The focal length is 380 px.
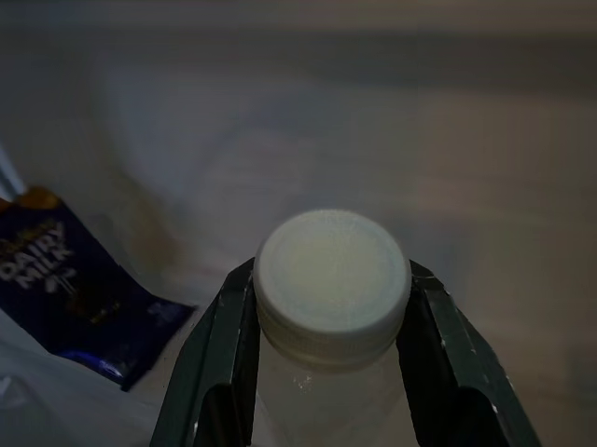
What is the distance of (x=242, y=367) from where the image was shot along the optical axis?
7.1 centimetres

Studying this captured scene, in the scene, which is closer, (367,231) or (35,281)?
(367,231)

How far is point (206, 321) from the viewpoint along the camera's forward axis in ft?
0.249

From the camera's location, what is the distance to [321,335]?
7.4cm

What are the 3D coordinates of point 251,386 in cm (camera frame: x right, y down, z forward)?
(-1.1, 3.4, 7.8)

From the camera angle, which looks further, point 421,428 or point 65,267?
point 65,267

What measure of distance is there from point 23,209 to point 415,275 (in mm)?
148

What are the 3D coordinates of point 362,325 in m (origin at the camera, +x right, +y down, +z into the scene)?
(0.012, 0.020, 0.074)

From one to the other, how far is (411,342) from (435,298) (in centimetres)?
1.1

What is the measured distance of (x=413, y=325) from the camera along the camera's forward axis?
8.0 centimetres

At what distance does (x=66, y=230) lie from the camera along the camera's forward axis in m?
0.161

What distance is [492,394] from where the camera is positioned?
63mm

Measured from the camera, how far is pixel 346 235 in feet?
0.293

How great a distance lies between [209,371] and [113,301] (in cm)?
14.5

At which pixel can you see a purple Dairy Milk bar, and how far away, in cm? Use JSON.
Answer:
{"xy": [56, 284], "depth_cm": 16.1}

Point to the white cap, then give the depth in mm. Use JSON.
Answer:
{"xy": [330, 275], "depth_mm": 82}

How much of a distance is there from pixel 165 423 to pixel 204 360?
0.037 feet

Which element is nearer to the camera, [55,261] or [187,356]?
[187,356]

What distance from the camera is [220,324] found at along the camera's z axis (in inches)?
2.90
